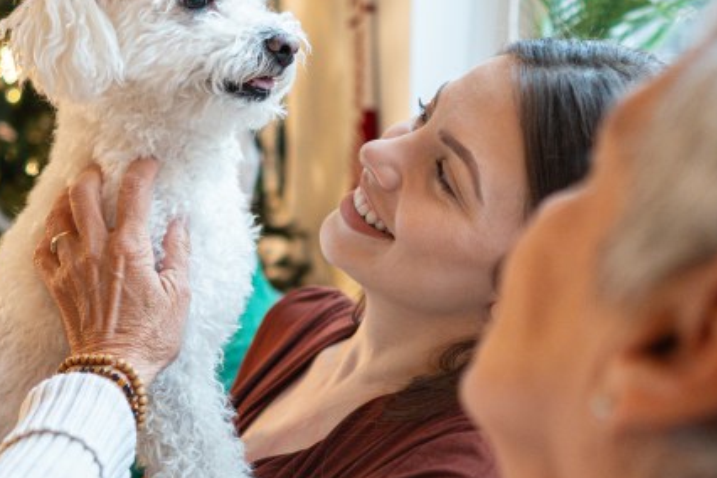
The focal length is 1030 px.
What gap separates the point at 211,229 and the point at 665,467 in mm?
903

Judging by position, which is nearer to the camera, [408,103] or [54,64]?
[54,64]

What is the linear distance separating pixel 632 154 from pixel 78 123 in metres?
0.96

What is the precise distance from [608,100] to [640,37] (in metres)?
0.89

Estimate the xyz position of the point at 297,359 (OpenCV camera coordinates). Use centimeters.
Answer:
(-9, 17, 143)

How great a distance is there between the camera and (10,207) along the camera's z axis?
308cm

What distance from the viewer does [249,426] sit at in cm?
140

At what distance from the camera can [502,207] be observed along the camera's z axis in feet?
3.61

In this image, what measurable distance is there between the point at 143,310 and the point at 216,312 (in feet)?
0.64

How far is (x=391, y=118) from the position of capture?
2528 mm

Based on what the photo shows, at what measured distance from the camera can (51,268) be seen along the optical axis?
47.0 inches

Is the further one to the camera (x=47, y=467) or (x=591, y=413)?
(x=47, y=467)

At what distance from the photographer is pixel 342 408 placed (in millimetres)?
1210

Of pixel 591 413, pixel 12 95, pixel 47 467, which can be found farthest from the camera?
pixel 12 95

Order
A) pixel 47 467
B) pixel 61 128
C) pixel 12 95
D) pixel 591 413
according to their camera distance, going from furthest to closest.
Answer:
pixel 12 95, pixel 61 128, pixel 47 467, pixel 591 413

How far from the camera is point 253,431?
1356mm

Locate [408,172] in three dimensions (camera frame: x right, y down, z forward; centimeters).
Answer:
(5, -7, 117)

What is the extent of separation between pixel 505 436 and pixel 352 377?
68 centimetres

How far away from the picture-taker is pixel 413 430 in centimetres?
107

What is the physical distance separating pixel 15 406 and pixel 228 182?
0.41 metres

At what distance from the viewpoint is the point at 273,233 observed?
334 cm

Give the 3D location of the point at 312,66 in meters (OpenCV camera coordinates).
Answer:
(-0.16, -0.59, 3.54)
